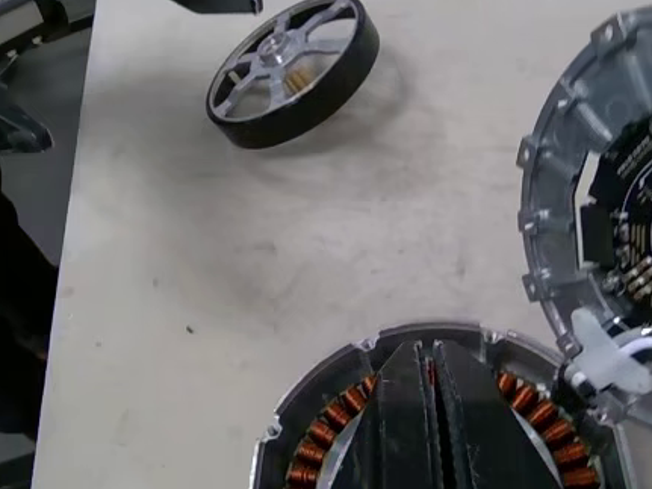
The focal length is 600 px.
**Question:** closest to cam between the spot at <301, 267> and the spot at <501, 451>?
**Answer:** the spot at <501, 451>

**Question:** Depth of the spoked rotor at pixel <292, 70> from the viewer? Round it.
**Answer:** about 26 centimeters

**Question:** How far does the camera sit from the spot at <130, 194>? Round it.
**Answer:** about 28 centimeters

**Question:** depth from camera for the spot at <142, 111>
Round it.
**Answer:** about 32 centimeters

**Question:** Calculate the distance from the spoked rotor at pixel <292, 70> to the spot at <428, 389>. Round it.
**Answer:** about 20 centimeters

**Question:** Tell me if the spot at <428, 389> is nearer to the camera than 20 centimeters. (yes/no)
**Answer:** yes

